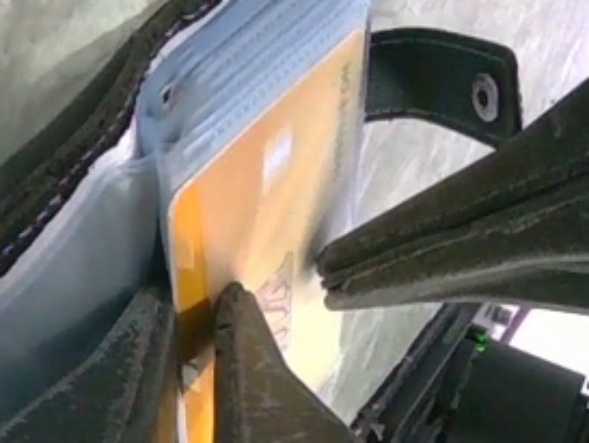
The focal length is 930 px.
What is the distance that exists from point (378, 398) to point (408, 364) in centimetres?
3.5

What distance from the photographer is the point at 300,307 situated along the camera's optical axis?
17.7 centimetres

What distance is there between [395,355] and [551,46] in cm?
19.7

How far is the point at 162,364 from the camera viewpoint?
106 mm

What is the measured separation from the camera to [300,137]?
0.154 meters

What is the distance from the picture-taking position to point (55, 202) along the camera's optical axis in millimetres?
119

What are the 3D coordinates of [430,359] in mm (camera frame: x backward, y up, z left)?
(-429, -62, -61)

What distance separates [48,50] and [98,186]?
19mm

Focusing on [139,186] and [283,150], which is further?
[283,150]

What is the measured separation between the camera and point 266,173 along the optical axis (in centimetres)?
14.8

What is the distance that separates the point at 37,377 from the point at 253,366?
0.034 meters

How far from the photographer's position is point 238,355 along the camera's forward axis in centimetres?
11.0

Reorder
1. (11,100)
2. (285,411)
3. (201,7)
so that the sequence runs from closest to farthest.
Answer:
(285,411) < (11,100) < (201,7)

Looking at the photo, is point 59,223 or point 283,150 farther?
point 283,150

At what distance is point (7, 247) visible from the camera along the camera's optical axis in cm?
11.4

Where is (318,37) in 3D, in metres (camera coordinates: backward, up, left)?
(-0.153, 0.030, -0.004)

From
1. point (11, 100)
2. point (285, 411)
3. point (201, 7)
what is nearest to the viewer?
point (285, 411)

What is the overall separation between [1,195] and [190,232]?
0.028 meters

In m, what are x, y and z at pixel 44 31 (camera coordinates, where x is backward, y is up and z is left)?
(-0.114, 0.024, 0.031)

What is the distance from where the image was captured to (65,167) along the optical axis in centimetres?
12.2

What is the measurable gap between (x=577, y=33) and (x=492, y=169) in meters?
0.441

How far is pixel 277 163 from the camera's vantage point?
0.492 feet
